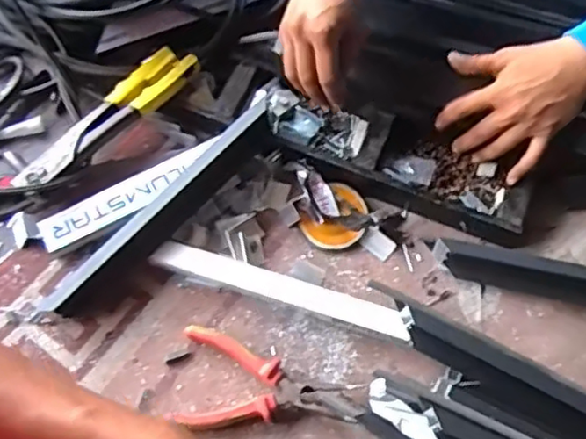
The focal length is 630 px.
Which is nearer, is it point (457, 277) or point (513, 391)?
point (513, 391)

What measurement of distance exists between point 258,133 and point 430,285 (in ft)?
0.830

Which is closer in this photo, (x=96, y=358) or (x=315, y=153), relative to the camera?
(x=96, y=358)

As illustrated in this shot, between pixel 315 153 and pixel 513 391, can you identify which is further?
pixel 315 153

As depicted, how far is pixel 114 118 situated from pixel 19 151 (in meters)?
0.134

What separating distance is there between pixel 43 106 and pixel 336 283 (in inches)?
16.20

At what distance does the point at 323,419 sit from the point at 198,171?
29.0cm

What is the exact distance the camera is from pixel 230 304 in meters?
0.686

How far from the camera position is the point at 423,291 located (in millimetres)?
703

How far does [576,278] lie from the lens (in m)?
0.687

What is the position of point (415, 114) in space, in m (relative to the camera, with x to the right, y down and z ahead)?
(0.153, -0.130, 0.794)

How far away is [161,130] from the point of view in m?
0.752

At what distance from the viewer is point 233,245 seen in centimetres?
70.7

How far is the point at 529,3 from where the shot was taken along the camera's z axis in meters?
0.862

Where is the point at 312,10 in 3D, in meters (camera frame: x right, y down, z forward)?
(0.019, -0.205, 0.625)

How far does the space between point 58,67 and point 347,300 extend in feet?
1.411

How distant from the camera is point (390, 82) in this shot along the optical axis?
76.6 cm

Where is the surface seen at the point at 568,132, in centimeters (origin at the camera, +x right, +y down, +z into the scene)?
(33.8, -10.7, 79.1)

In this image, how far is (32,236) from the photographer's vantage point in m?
0.693

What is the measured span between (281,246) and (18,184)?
0.977ft

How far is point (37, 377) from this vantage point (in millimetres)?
376
